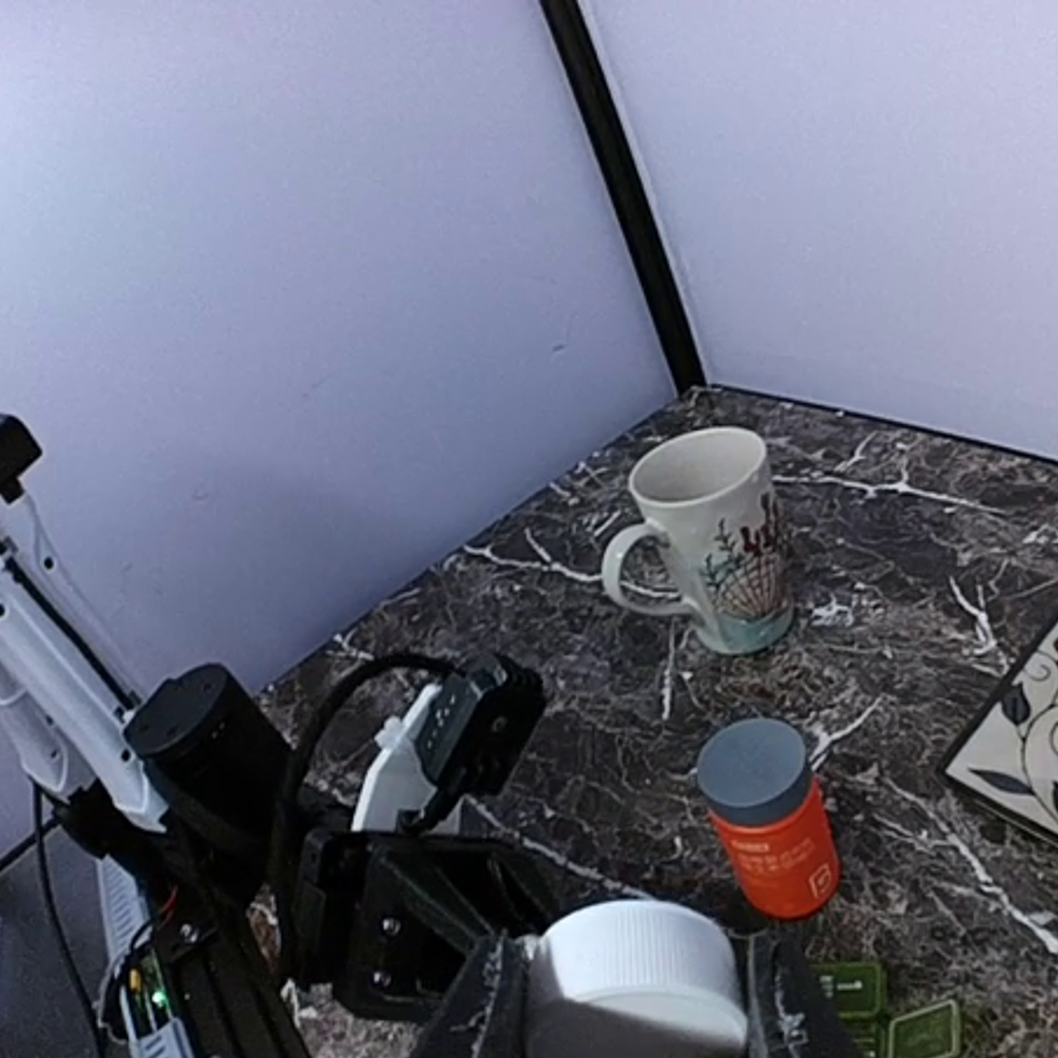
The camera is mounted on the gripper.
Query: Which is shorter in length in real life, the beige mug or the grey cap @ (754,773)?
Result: The grey cap.
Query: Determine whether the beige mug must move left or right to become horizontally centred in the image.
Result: Left.
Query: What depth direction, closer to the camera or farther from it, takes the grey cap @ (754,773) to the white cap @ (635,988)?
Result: Closer.
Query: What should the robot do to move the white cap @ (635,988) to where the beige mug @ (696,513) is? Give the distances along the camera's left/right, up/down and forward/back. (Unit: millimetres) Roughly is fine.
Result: Right by 39 mm, then up by 76 mm, then forward by 407 mm.
